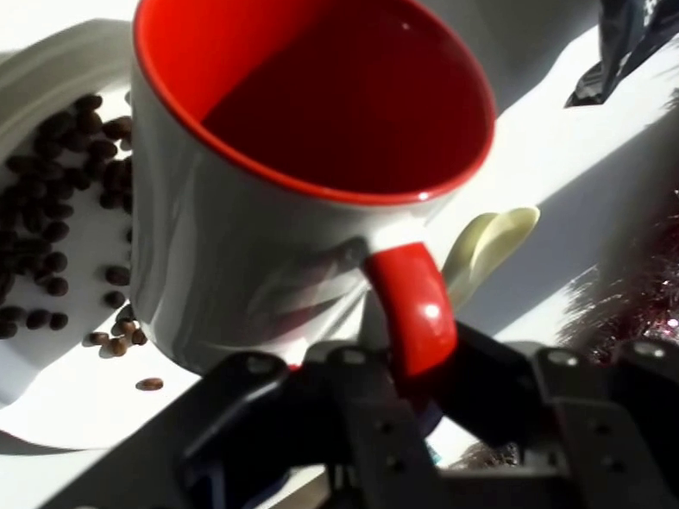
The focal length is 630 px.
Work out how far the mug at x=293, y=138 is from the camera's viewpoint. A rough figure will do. Its depth is about 19 cm.
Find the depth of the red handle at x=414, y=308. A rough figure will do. 13 cm from the camera.
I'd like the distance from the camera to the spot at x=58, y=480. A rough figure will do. 35 cm, roughly.
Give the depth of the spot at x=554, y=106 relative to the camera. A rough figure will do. The spot at x=554, y=106 sits about 35 cm away.
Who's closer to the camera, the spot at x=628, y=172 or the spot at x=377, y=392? That would be the spot at x=377, y=392.
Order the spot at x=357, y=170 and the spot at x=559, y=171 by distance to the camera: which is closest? The spot at x=357, y=170 is in front.
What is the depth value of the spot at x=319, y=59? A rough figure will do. Approximately 17 cm.
